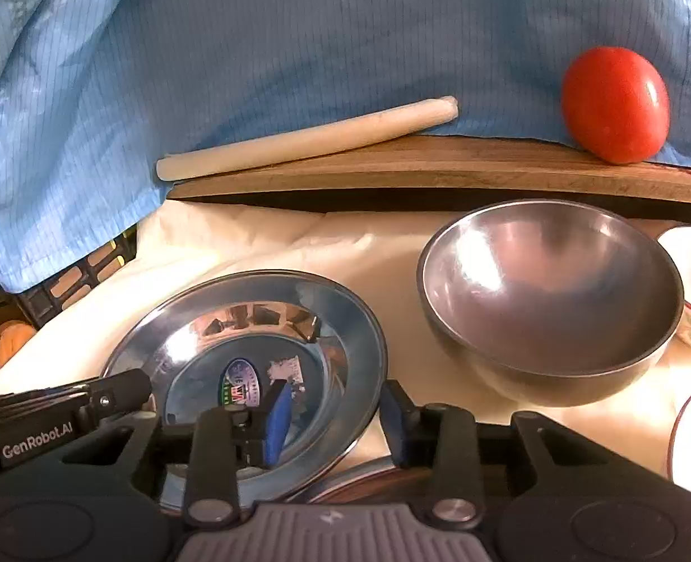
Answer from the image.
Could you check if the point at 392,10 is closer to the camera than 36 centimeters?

Yes.

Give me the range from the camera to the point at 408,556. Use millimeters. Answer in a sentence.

The point at 408,556 lies at roughly 46 millimeters from the camera.

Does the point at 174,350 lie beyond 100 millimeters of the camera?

Yes.

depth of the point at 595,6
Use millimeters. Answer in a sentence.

The range from the camera to the point at 595,6 is 169 millimeters.

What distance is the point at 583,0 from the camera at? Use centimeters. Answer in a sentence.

From the lens, the point at 583,0 is about 17.1 centimeters away.

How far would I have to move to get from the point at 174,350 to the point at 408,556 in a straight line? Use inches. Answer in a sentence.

As the crow flies, the point at 174,350 to the point at 408,556 is 7.5 inches.

